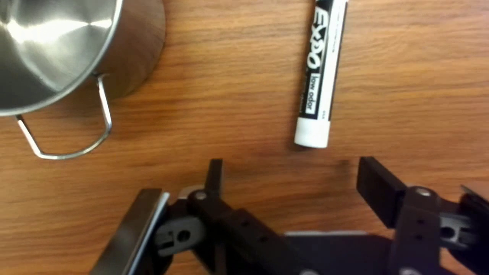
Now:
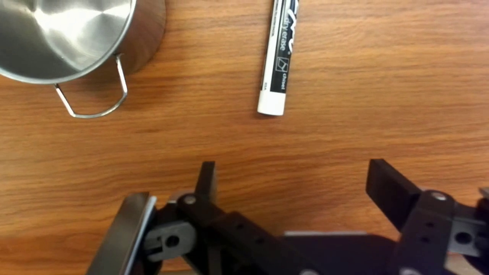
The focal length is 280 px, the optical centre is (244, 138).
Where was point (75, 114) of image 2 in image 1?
[42, 155]
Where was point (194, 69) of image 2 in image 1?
[200, 90]
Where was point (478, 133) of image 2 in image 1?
out of view
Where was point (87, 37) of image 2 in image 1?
[72, 53]
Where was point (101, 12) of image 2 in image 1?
[88, 23]
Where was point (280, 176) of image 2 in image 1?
[304, 218]
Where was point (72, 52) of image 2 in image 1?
[52, 72]
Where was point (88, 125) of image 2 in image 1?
[71, 158]
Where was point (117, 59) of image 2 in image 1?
[99, 81]
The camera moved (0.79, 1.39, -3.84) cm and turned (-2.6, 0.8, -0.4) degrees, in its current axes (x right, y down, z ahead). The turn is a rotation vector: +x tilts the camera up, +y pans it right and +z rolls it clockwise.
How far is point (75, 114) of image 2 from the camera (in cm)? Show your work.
Match in image 1: (42, 155)
Lens distortion: small
Without the rotation = (42, 155) rotated by (2.6, -0.8, 0.4) degrees = (36, 141)
Parallax in x = 36 - 75 = -39 px
Pixels from centre = 36 - 244 = -208 px
Depth = (focal length · move right - pixels from centre · move ahead) / parallax = (280 · 0.79 - (-208) · (-3.84)) / (-39) = (221.2 - 798.72) / (-39) = -577.52 / (-39) = 14.8 cm
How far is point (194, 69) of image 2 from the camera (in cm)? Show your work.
Match in image 1: (200, 90)
Lens distortion: small
Without the rotation = (200, 90) rotated by (2.6, -0.8, 0.4) degrees = (196, 76)
Parallax in y = 76 - 69 = 7 px, too small to triangulate
Depth by eye ≈ 20.8 cm
